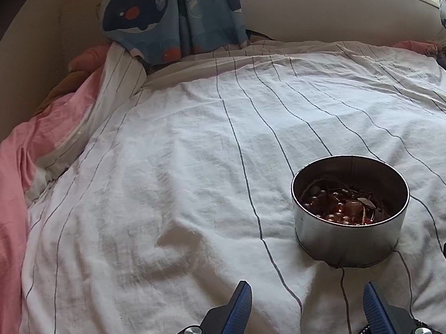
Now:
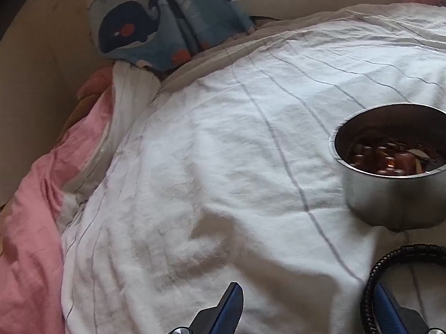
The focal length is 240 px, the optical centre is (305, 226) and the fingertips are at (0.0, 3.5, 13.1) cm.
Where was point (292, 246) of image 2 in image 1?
[246, 267]
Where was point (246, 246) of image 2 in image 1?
[207, 261]
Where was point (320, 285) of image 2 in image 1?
[268, 304]
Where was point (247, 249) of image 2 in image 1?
[207, 263]
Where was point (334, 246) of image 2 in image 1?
[281, 272]
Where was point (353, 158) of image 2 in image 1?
[308, 199]
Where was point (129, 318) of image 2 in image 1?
[91, 307]
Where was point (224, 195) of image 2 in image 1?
[193, 212]
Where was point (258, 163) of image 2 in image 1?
[225, 187]
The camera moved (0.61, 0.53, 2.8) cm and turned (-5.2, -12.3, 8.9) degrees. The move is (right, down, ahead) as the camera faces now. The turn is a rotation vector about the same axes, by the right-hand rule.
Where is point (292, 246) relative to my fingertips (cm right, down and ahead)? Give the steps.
Match in image 1: (246, 267)
Lens distortion: too large to triangulate
Estimated depth ≈ 14.2 cm
Right of the camera = (x - centre x) * depth / focal length = (292 - 305) * 14.2 / 240 = -0.8 cm
Down from the camera = (y - centre y) * depth / focal length = (246 - 226) * 14.2 / 240 = 1.2 cm
From the fingertips = (right, down, depth) - fingertips = (-0.8, 1.2, 14.2) - (0.0, 3.5, 13.1) = (-0.8, -2.3, 1.1) cm
Would closing now pinch that exact spot? no
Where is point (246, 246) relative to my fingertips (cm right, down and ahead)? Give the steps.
Match in image 1: (207, 261)
Lens distortion: too large to triangulate
Estimated depth ≈ 14.0 cm
Right of the camera = (x - centre x) * depth / focal length = (246 - 305) * 14.0 / 240 = -3.4 cm
Down from the camera = (y - centre y) * depth / focal length = (246 - 226) * 14.0 / 240 = 1.2 cm
From the fingertips = (right, down, depth) - fingertips = (-3.4, 1.2, 14.0) - (0.0, 3.5, 13.1) = (-3.4, -2.3, 0.9) cm
Would closing now pinch that exact spot? no
